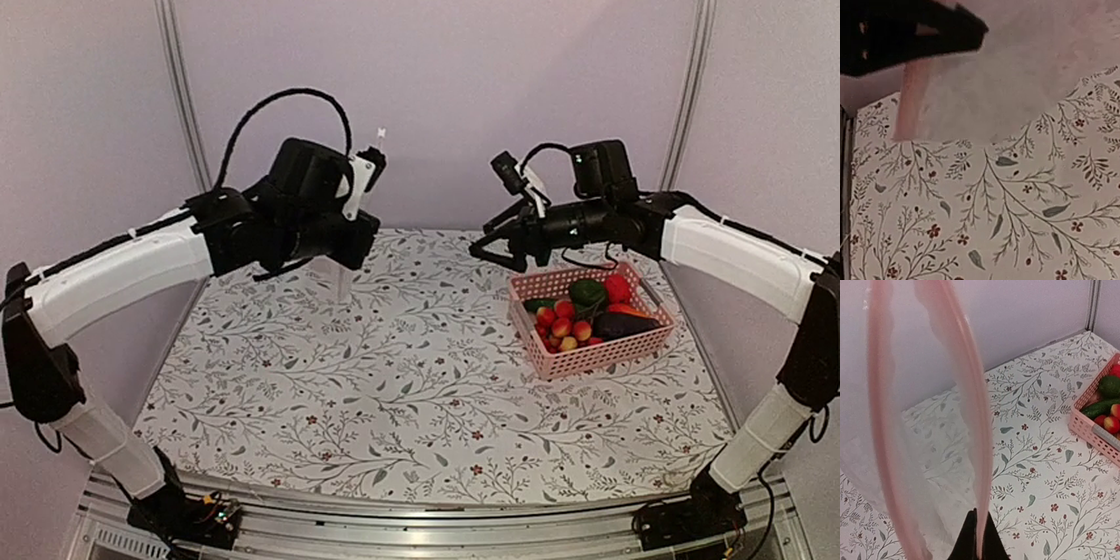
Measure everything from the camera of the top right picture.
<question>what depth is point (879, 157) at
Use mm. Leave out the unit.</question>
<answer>625</answer>
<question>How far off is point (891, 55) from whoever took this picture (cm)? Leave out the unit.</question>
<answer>20.4</answer>
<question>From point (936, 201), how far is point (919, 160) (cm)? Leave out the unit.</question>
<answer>9.4</answer>
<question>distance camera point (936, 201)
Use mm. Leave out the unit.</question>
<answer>517</answer>
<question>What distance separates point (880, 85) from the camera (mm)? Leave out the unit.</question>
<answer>785</answer>
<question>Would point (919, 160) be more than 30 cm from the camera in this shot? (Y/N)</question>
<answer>Y.</answer>
